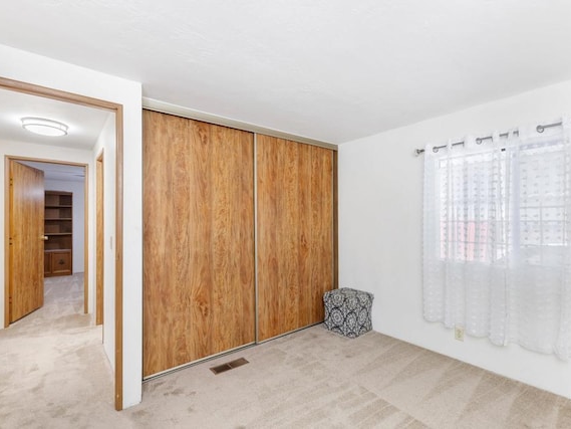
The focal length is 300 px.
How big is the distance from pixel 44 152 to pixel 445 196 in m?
4.62

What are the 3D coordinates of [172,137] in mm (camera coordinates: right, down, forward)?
(-979, -666, 2586)

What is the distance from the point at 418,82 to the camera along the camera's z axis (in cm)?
219

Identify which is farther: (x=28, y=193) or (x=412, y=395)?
(x=28, y=193)

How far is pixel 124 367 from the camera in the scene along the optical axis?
2091 mm

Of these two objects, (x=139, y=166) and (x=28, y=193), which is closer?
(x=139, y=166)

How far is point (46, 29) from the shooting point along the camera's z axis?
154cm

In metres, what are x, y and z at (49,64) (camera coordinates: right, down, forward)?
(-1.44, -0.91, 1.82)

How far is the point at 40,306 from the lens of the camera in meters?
4.34

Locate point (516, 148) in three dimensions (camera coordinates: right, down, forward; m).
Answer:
(1.81, -0.52, 2.42)

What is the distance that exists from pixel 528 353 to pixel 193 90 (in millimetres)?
3278

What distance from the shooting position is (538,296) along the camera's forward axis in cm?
230

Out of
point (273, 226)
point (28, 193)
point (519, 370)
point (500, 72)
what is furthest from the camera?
point (28, 193)

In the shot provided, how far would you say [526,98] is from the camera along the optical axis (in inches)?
94.4

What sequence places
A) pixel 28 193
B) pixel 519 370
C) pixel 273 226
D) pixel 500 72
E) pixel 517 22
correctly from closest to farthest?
1. pixel 517 22
2. pixel 500 72
3. pixel 519 370
4. pixel 273 226
5. pixel 28 193

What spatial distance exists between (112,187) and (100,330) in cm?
213

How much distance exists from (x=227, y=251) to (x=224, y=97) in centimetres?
140

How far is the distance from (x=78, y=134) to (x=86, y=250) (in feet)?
5.54

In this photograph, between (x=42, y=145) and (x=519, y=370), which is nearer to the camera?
(x=519, y=370)

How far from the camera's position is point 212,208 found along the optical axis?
2833 millimetres

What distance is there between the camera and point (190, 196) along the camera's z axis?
8.81ft

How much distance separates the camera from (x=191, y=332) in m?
2.68

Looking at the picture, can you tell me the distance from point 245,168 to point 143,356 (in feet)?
6.22
